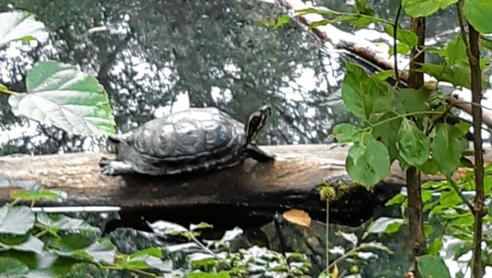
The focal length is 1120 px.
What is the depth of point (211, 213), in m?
1.823
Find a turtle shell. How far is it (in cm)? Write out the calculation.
Pixel: (185, 142)
Opposite edges: (117, 152), (244, 133)
Apparent span = sqrt((244 - 117)**2 + (152 - 133)**2) = 128 px
Real span ~ 21.5 cm
Depth = focal length * real span / apparent span = 1120 * 21.5 / 128 = 188.1 cm
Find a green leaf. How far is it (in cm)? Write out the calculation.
Pixel: (65, 100)
Opposite edges: (26, 84), (113, 119)
Apparent span = sqrt((113 - 26)**2 + (119 - 84)**2) = 94 px
Real span ~ 7.6 cm
Depth = focal length * real span / apparent span = 1120 * 7.6 / 94 = 90.6 cm
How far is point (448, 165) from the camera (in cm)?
96.4
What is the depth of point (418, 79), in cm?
99.7
